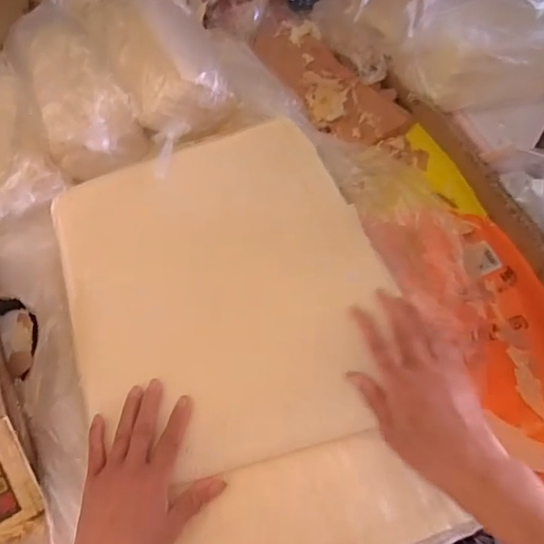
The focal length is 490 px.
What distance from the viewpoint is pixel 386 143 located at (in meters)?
0.74

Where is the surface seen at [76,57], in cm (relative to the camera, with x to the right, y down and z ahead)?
(-26.5, -29.0, 61.6)

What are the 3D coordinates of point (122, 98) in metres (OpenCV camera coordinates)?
(-0.197, -0.229, 0.612)

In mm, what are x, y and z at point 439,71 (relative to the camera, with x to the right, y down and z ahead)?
(210, -258, 636)

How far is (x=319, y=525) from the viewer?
1.437ft

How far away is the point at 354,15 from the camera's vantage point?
2.536ft

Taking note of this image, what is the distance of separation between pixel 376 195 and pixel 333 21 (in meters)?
0.35

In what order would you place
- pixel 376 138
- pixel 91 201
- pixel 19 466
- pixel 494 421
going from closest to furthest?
pixel 19 466 → pixel 494 421 → pixel 91 201 → pixel 376 138

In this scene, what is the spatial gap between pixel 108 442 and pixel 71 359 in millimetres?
105

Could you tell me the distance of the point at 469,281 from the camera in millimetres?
601

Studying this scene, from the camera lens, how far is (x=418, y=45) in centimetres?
64.0

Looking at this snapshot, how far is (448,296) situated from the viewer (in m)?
0.59

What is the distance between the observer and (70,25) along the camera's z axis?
651 mm

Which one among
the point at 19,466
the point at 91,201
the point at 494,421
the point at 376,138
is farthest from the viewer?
the point at 376,138

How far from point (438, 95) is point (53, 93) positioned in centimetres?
50.8

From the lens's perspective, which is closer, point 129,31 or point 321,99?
point 129,31

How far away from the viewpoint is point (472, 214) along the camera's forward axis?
66.8 centimetres

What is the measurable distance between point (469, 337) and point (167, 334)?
1.060ft

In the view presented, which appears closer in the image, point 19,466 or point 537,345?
point 19,466

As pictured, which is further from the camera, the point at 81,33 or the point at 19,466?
the point at 81,33

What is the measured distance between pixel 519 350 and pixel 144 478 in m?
0.43

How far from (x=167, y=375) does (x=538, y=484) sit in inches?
12.55

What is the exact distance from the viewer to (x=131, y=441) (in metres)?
0.45
